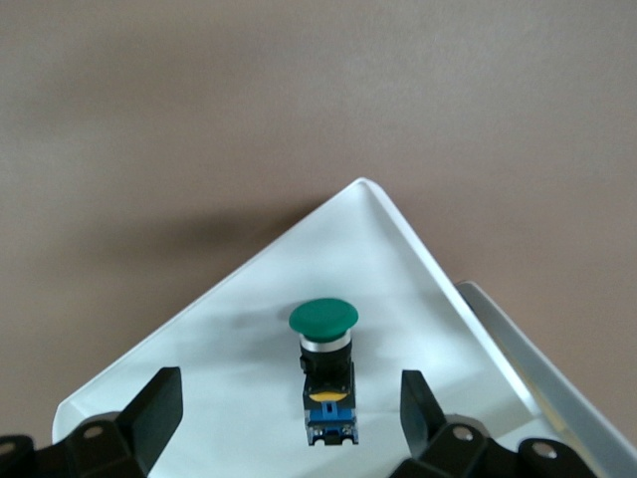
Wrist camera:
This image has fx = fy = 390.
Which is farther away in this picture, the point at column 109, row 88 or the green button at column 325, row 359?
the point at column 109, row 88
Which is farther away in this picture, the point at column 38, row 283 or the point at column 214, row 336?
the point at column 38, row 283
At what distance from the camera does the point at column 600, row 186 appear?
0.282 m
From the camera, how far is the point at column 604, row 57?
0.261 m
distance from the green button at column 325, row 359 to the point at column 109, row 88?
0.253 m
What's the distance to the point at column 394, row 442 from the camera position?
0.260 m
